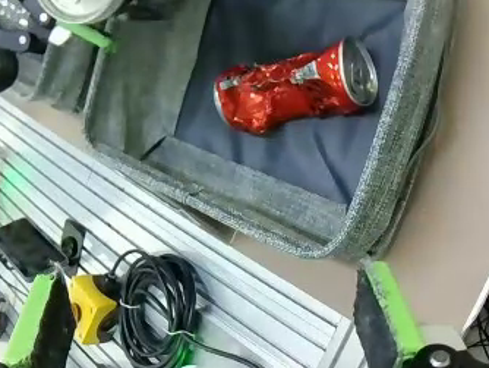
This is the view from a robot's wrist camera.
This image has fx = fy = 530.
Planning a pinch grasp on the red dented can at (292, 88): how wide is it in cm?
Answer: 4.8 cm
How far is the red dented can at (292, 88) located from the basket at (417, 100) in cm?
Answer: 10.5 cm
